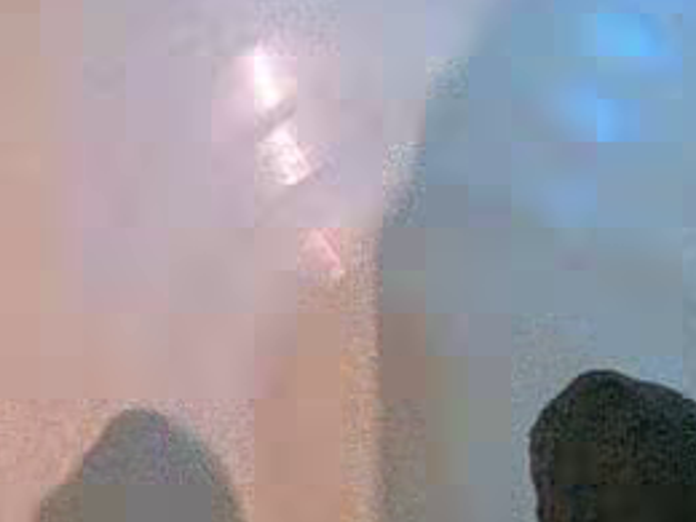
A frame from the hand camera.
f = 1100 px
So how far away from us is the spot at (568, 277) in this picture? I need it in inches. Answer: about 6.4 inches
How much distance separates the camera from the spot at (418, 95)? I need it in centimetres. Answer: about 15.8 centimetres
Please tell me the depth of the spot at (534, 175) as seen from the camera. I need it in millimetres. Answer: about 164 millimetres
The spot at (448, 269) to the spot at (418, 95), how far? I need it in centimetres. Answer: about 2.5 centimetres
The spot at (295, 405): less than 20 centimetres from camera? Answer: yes
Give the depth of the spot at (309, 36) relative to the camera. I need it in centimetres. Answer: about 15.0 centimetres
